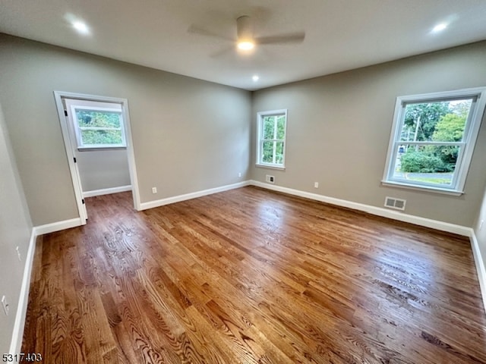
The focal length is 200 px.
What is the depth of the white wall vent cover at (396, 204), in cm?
343.8
